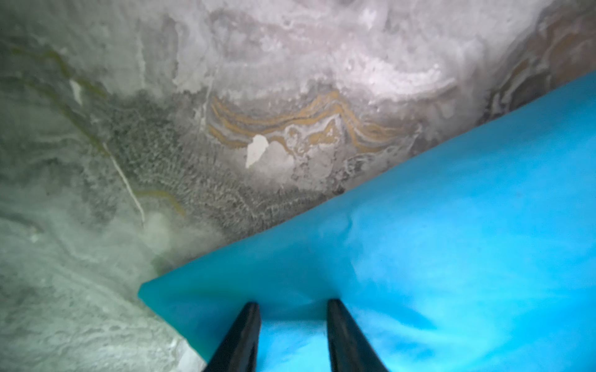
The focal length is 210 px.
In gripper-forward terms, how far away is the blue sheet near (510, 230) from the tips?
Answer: 8 mm
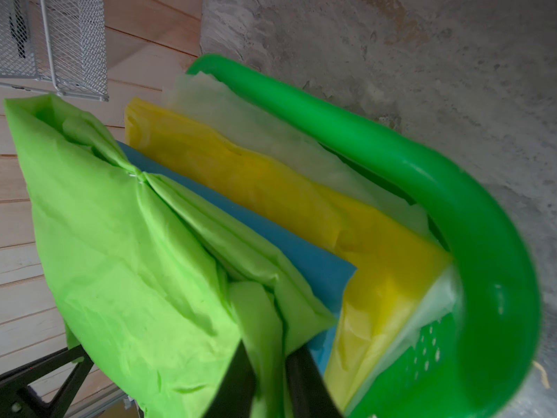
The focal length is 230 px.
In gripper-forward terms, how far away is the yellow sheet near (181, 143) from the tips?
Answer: 91 mm
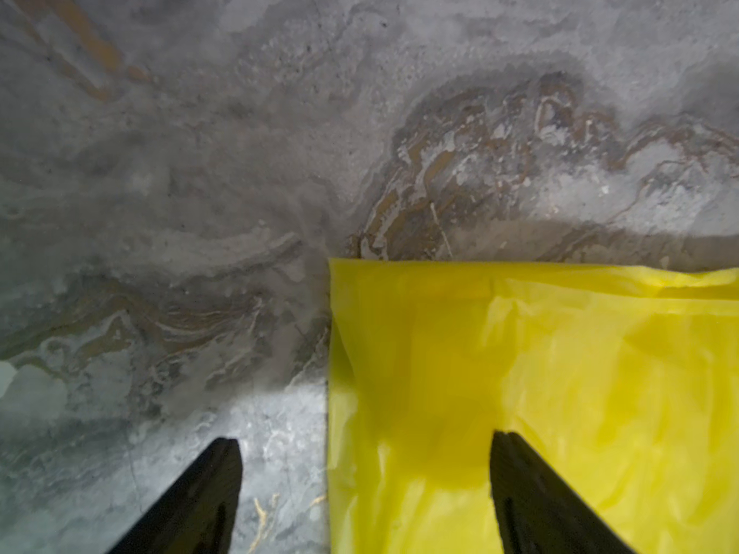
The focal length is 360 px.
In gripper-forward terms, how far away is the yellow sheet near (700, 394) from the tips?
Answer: 38 mm
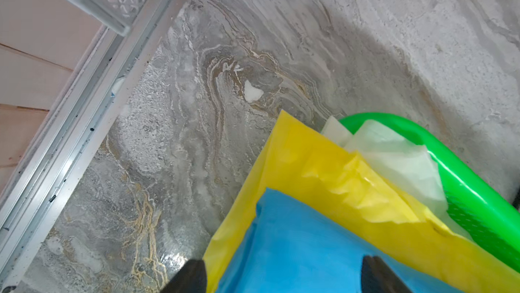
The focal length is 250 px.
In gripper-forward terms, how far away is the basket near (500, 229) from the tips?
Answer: 71 mm
